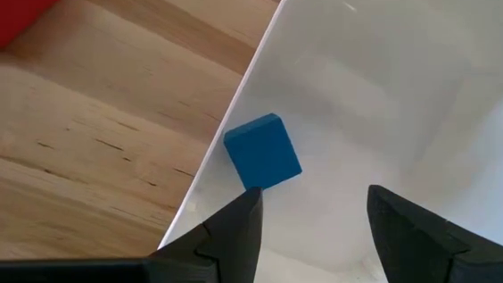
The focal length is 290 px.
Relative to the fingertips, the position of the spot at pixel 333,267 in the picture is lower.
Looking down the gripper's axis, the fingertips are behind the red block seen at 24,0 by 0.04 m.
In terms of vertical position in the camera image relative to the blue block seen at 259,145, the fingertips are further down.
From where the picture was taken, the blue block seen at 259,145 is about 0.14 m away.
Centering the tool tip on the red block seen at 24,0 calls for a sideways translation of 0.13 m left.
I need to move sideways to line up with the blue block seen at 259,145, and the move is 0.03 m left.
